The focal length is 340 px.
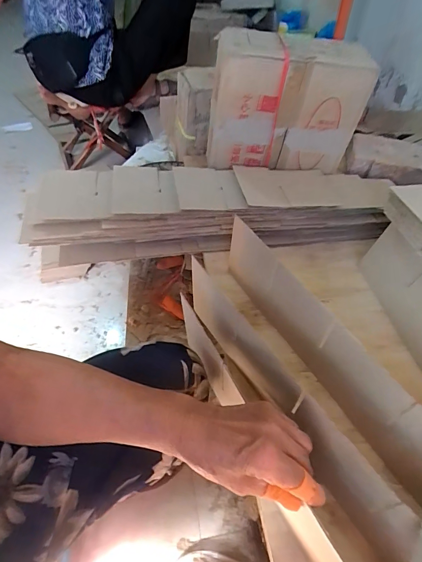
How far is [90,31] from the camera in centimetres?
105.0

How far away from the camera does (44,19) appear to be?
1.045 m

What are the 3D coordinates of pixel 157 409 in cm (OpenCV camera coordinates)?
(-4.8, 11.6, 30.9)

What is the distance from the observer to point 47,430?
11.92 inches

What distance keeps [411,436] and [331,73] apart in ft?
1.911

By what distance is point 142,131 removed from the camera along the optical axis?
4.898 feet

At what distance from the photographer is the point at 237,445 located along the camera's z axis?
275 millimetres

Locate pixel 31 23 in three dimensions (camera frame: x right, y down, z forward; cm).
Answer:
(-54.9, -79.1, 105.6)

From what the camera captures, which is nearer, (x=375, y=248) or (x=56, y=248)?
(x=375, y=248)

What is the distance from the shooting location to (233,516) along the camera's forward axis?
677mm

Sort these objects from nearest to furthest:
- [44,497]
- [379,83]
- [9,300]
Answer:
[44,497], [9,300], [379,83]

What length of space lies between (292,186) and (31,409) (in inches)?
23.77

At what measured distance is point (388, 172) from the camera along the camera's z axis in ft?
2.702

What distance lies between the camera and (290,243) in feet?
2.312

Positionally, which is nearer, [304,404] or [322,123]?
[304,404]

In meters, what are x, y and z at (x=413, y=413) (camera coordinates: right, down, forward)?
(0.213, 0.140, 0.363)

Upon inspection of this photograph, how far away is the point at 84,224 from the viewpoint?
0.604 meters

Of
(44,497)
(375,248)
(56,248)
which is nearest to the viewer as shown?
(44,497)

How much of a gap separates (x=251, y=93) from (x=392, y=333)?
0.517 m

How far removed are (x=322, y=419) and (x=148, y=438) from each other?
0.170 meters

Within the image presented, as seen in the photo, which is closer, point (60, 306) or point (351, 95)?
point (351, 95)

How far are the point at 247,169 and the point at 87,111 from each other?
81.3cm

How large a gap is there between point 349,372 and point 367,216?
0.363 metres
